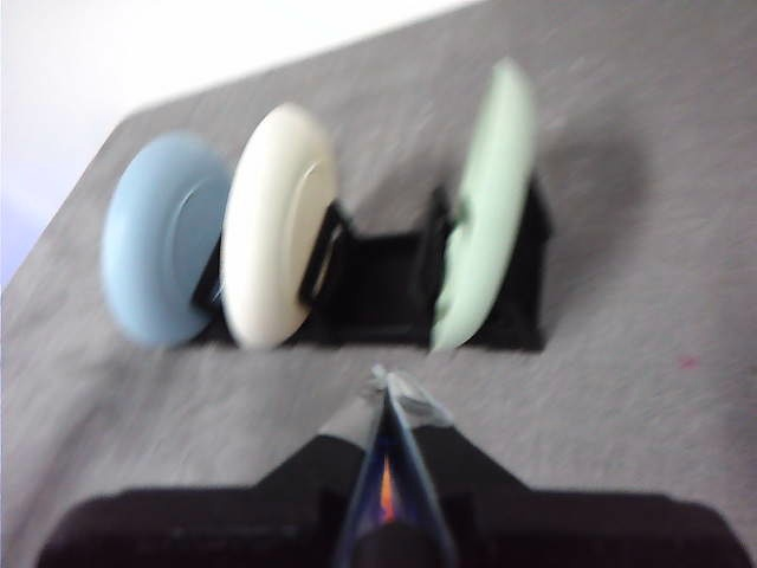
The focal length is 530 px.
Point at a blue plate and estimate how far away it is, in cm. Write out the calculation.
Location: (160, 237)
Edges: (147, 343), (177, 132)
Apparent size = sqrt((177 - 147)^2 + (343 - 132)^2) = 213 px
Real size ≈ 18.8 cm
Depth = focal length * real size / apparent size = 530 * 18.8 / 213 = 46.8 cm
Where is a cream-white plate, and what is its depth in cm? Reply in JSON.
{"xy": [278, 218], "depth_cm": 36.1}
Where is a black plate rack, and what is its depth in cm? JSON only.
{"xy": [385, 285], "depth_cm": 48.9}
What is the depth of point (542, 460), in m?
0.350
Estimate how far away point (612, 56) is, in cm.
52.5
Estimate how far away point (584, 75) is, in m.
0.527
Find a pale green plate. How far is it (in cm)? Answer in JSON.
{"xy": [485, 201], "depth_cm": 26.8}
